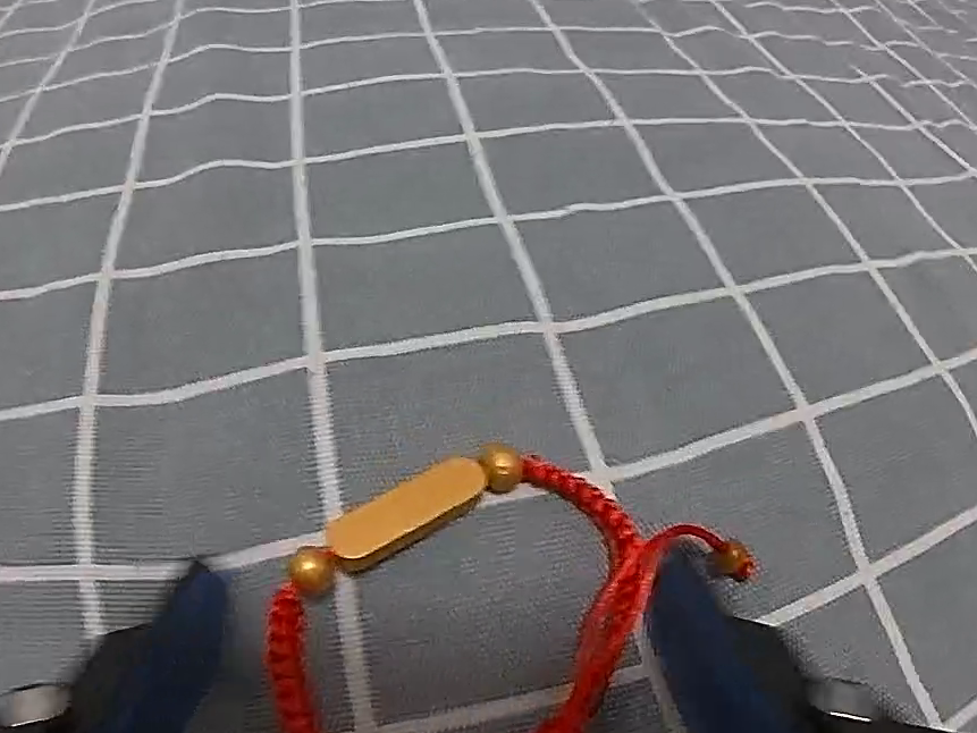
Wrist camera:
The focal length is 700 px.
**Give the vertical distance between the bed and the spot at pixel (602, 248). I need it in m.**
It's 0.00 m up.

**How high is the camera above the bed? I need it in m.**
The camera is at 0.11 m.

